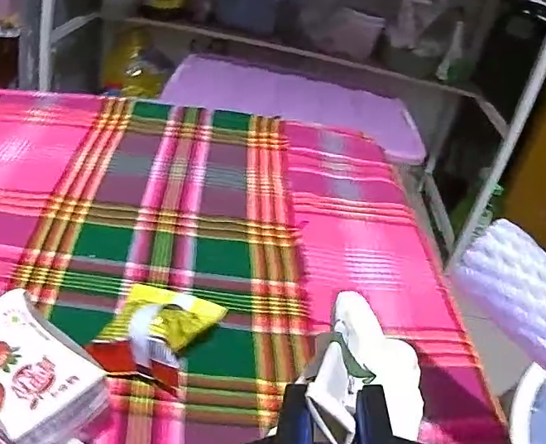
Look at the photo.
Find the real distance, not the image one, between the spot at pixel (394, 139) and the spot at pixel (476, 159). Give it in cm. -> 36.2 centimetres
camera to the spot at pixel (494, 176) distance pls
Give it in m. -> 1.036 metres
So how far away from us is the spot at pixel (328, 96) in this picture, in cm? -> 113.4 centimetres
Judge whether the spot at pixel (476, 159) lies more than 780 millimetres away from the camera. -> yes
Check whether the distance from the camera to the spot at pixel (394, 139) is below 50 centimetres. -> no
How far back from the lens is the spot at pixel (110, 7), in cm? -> 115.1 centimetres
